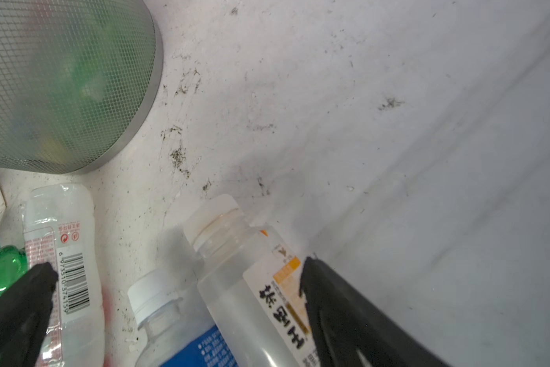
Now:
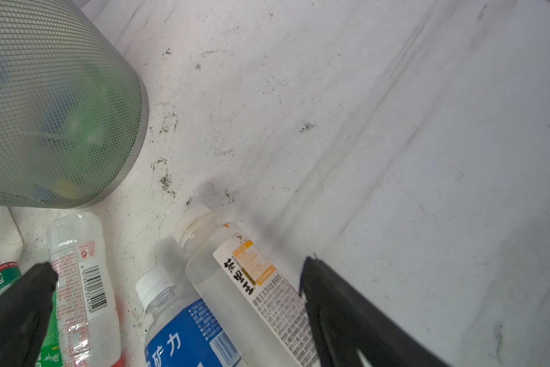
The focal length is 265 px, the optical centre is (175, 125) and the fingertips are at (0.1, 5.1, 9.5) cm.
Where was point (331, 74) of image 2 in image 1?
[437, 30]
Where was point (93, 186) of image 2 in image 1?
[86, 151]
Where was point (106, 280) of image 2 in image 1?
[92, 272]
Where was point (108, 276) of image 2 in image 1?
[95, 265]
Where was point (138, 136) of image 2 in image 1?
[147, 96]
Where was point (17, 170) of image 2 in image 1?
out of view
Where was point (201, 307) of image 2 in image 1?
[215, 340]
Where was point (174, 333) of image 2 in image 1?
out of view
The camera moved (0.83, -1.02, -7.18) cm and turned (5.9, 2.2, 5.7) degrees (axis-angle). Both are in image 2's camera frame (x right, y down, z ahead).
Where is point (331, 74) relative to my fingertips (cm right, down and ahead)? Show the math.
Match in image 1: (437, 30)
Lens distortion: small
Corrected for the turn = (437, 30) rotated by (-5.9, -2.2, -5.7) degrees = (401, 39)
Shift in x = 401 - 331 = 70 px
Pixels from centre = 401 - 175 = 226 px
Depth = (focal length * move right - pixels from centre * move ahead) / shift = (265 * 0.83 - 226 * (-7.18)) / 70 = (219.95 - (-1622.68)) / 70 = 1842.63 / 70 = 26.3 cm
Right of the camera ~ 15.6 cm
Down from the camera ~ -4.7 cm
Offset = (right, down, depth) - fingertips = (15.6, -4.7, 26.3) - (0.1, 5.1, 9.5) = (15.5, -9.8, 16.8) cm
Between the fingers? no
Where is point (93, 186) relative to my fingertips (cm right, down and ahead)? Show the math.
Match in image 1: (86, 151)
Lens distortion: small
Corrected for the turn = (86, 151) rotated by (-5.9, -2.2, -5.7) degrees = (77, 189)
Shift in x = 77 - 93 = -16 px
Pixels from centre = 77 - 175 = -98 px
Depth = (focal length * move right - pixels from centre * move ahead) / shift = (265 * 0.83 - (-98) * (-7.18)) / (-16) = (219.95 - 703.64) / (-16) = -483.69 / (-16) = 30.2 cm
Right of the camera ~ -9.3 cm
Down from the camera ~ 6.5 cm
Offset = (right, down, depth) - fingertips = (-9.3, 6.5, 30.2) - (0.1, 5.1, 9.5) = (-9.4, 1.4, 20.7) cm
Between the fingers? no
